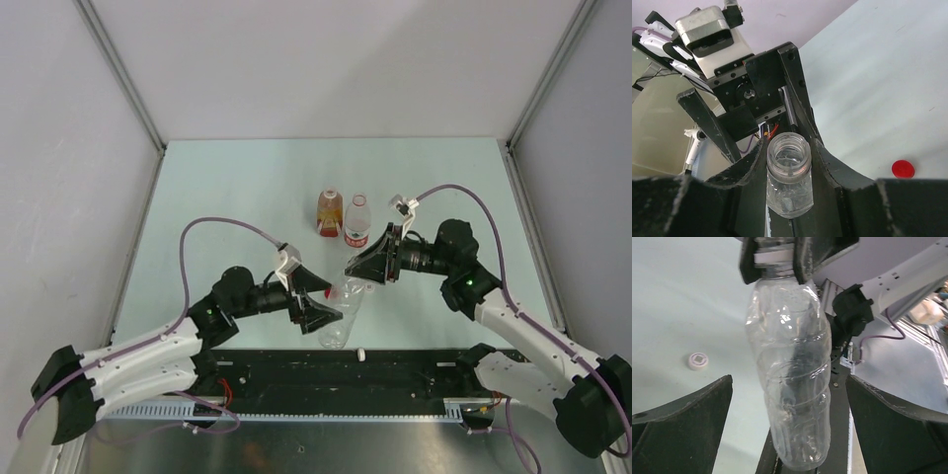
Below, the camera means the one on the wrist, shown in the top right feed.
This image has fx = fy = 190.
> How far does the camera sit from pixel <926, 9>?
44.4 centimetres
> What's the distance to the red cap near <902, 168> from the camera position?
30.8 centimetres
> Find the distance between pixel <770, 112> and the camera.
27.3 centimetres
